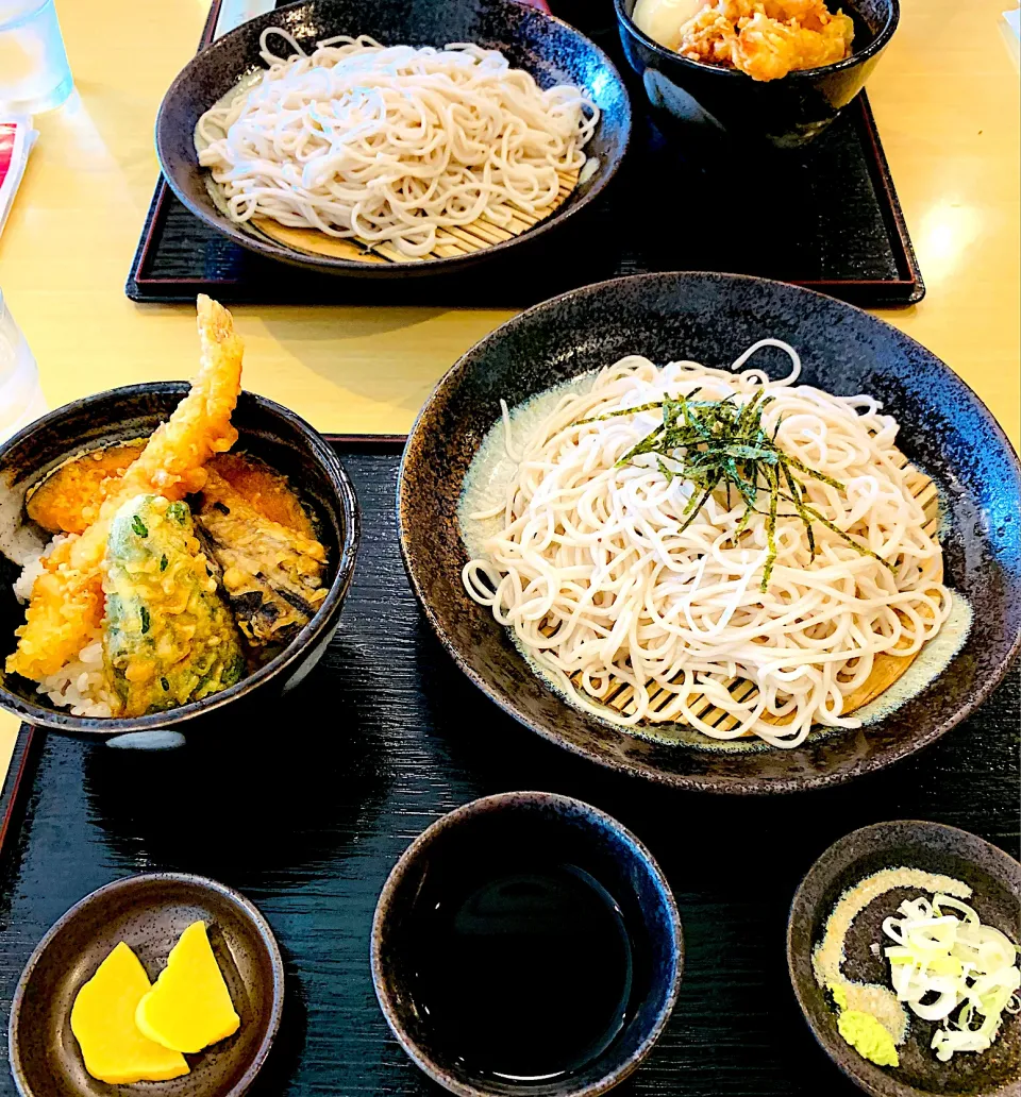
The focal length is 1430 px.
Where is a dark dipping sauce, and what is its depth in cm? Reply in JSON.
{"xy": [523, 971], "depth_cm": 43.8}
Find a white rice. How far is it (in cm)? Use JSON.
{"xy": [82, 669], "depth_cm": 48.5}
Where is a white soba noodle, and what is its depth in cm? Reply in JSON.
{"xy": [710, 573], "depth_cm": 52.8}
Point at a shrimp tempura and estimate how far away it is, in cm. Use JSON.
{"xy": [151, 472], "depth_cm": 49.7}
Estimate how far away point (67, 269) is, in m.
0.682
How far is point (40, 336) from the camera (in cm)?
65.3
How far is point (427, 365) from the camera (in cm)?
64.7
